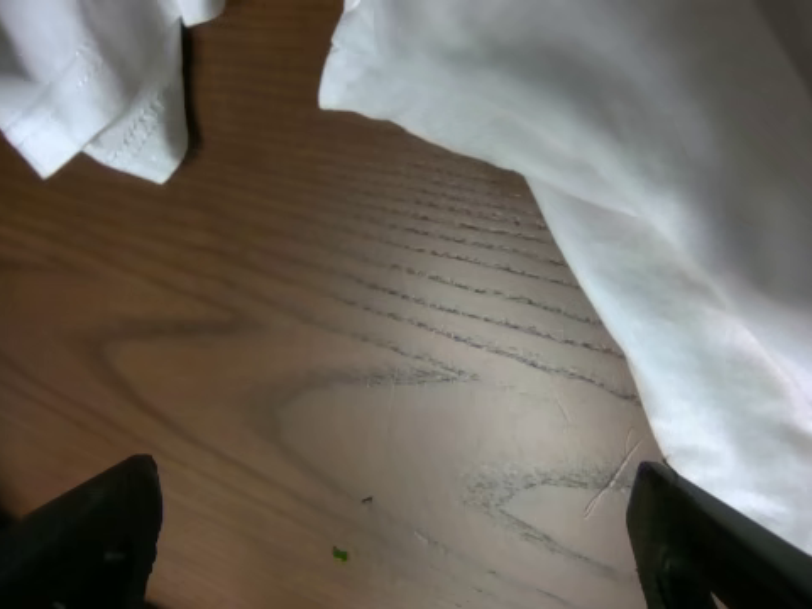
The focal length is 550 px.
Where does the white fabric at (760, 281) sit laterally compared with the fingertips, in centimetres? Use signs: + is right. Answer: +7.9
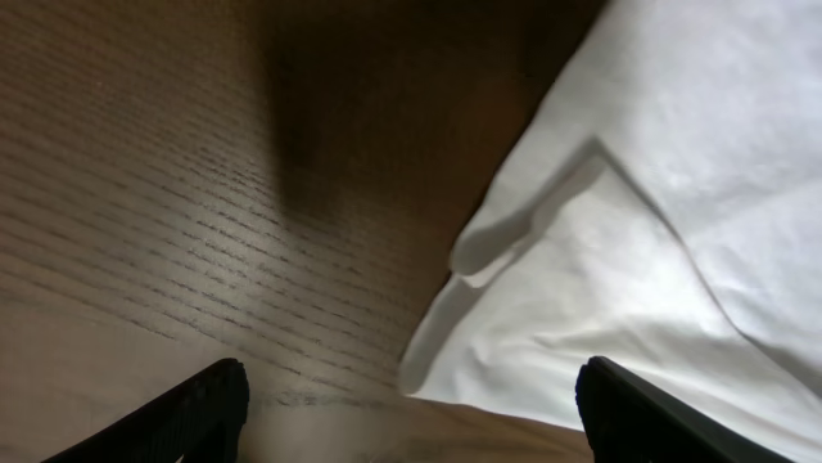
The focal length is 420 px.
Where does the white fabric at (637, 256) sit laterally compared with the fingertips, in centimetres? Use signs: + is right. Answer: +10.3
